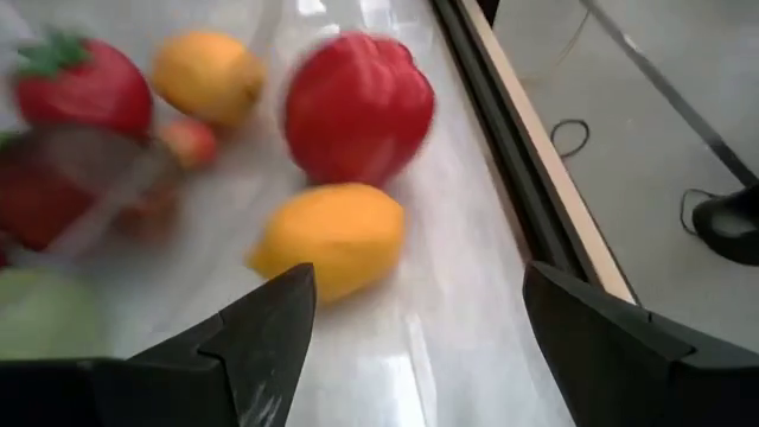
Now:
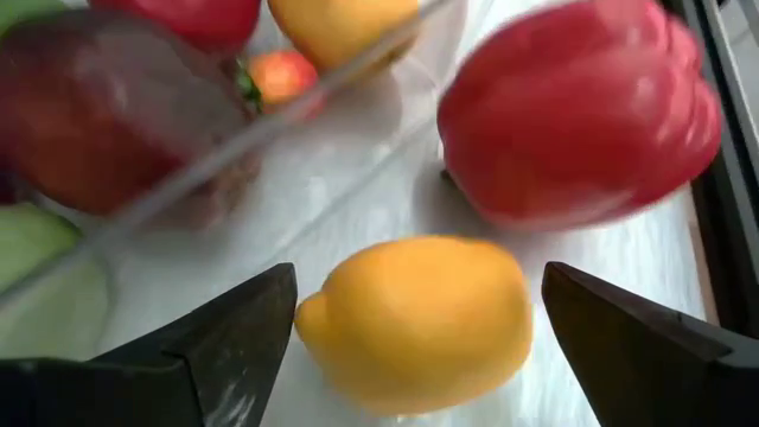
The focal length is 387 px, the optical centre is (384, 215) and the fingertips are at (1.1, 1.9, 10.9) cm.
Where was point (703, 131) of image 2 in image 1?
[419, 94]
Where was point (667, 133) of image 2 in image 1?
[388, 99]
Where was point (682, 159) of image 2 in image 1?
[409, 111]
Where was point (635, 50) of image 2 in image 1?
[357, 62]
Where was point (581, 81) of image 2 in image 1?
[337, 85]
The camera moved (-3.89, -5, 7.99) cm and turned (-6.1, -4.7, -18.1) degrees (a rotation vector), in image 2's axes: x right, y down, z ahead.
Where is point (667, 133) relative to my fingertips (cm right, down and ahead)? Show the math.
In image 1: (388, 99)
Lens distortion: small
Corrected for the turn = (388, 99) rotated by (6.1, 4.7, 18.1) degrees = (464, 64)
Shift in x = 464 - 667 = -203 px
Pixels from centre = 464 - 384 = 80 px
Depth = (focal length * move right - pixels from centre * move ahead) / shift = (387 * (-3.89) - 80 * 7.99) / (-203) = (-1505.43 - 639.2) / (-203) = -2144.63 / (-203) = 10.6 cm
Right of the camera ~ 7.9 cm
Down from the camera ~ -2.3 cm
From the fingertips = (right, down, depth) - fingertips = (7.9, -2.3, 10.6) - (1.1, 1.9, 10.9) = (6.8, -4.2, -0.3) cm
Would closing now pinch that exact spot? no
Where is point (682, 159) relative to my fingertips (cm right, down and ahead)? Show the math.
In image 1: (409, 111)
Lens distortion: small
Corrected for the turn = (409, 111) rotated by (6.1, 4.7, 18.1) degrees = (481, 83)
Shift in x = 481 - 682 = -201 px
Pixels from centre = 481 - 384 = 97 px
Depth = (focal length * move right - pixels from centre * move ahead) / shift = (387 * (-3.89) - 97 * 7.99) / (-201) = (-1505.43 - 775.03) / (-201) = -2280.46 / (-201) = 11.3 cm
Right of the camera = (x - centre x) * depth / focal length = (682 - 384) * 11.3 / 387 = 8.7 cm
Down from the camera = (y - centre y) * depth / focal length = (159 - 215) * 11.3 / 387 = -1.6 cm
From the fingertips = (right, down, depth) - fingertips = (8.7, -1.6, 11.3) - (1.1, 1.9, 10.9) = (7.6, -3.5, 0.4) cm
Would closing now pinch that exact spot? no
